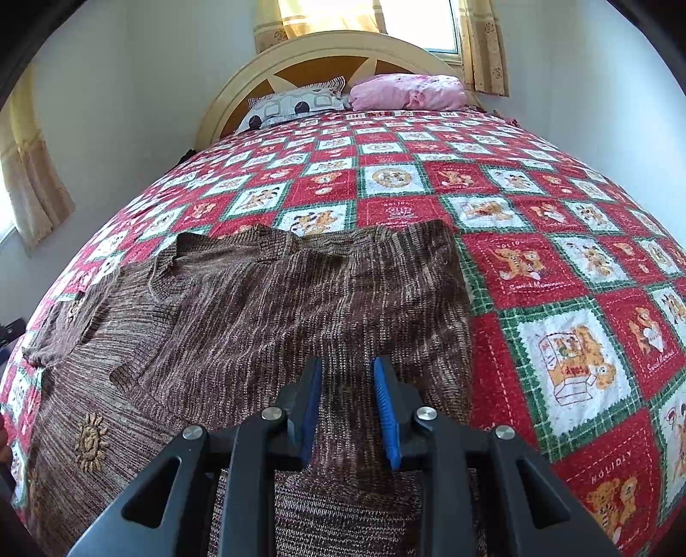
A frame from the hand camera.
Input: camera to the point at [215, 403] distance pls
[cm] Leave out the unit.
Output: 12.3
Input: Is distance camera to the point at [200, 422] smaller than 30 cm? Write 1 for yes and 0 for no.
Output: 1
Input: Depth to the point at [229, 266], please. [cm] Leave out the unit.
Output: 22.1
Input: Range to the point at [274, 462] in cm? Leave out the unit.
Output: 6.1
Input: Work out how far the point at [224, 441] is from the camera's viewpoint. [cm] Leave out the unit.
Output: 6.5
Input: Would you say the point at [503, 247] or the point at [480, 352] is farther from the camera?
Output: point at [503, 247]
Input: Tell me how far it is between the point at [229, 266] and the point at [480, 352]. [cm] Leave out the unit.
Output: 20.8
